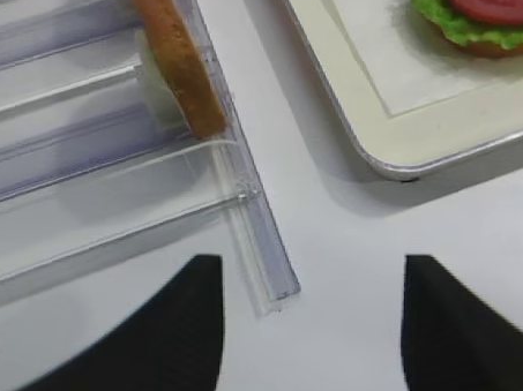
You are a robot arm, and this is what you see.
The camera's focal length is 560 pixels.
**What's the sideways correction so the jaws line up with the frilly lettuce leaf (cm)?**
Right by 9.0 centimetres.

**how far forward along the gripper's pointing direction is the frilly lettuce leaf relative to the finger tips
(Unit: cm)**
About 24.8 centimetres.

**wrist cam says up or down from the gripper's centerline for the frilly lettuce leaf?**
Up.

